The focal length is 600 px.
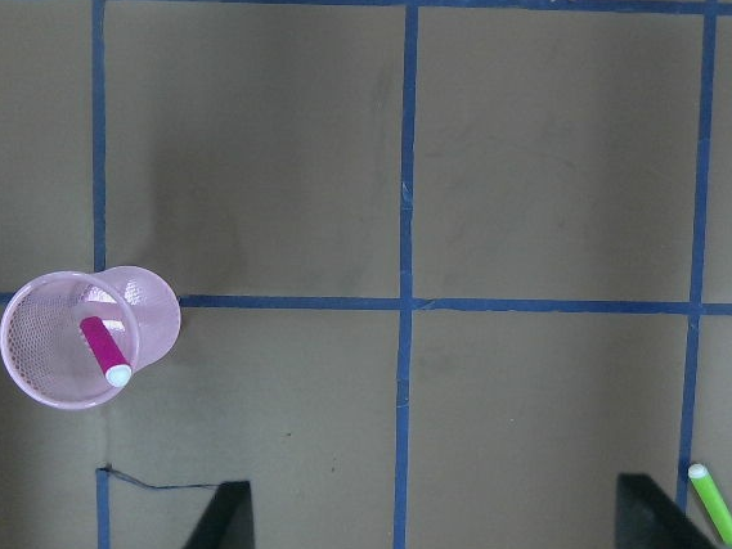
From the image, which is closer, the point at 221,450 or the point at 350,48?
the point at 350,48

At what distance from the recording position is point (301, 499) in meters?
0.504

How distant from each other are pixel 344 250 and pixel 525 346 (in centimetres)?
16.9

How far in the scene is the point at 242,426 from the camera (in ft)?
1.635

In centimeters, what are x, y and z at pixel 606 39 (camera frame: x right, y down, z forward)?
(18.8, -18.5, 46.3)

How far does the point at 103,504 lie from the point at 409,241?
0.337 metres

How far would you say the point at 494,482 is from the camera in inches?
19.71

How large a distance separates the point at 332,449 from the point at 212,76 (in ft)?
1.034

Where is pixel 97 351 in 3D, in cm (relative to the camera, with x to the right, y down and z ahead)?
(-17.8, 5.1, 40.1)

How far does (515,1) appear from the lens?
46.1 centimetres

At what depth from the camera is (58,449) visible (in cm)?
50.3

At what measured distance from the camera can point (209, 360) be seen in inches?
19.42

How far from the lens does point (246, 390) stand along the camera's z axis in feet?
1.625

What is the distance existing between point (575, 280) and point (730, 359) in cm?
14.7

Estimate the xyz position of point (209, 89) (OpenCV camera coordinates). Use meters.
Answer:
(-0.122, -0.145, 0.471)

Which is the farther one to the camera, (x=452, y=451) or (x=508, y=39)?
(x=452, y=451)

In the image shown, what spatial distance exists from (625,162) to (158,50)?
37.8cm

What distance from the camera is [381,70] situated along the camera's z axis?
0.468m

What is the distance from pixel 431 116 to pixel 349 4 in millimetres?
106

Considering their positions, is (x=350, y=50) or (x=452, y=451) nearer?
(x=350, y=50)

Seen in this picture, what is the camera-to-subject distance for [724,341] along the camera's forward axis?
1.592 feet
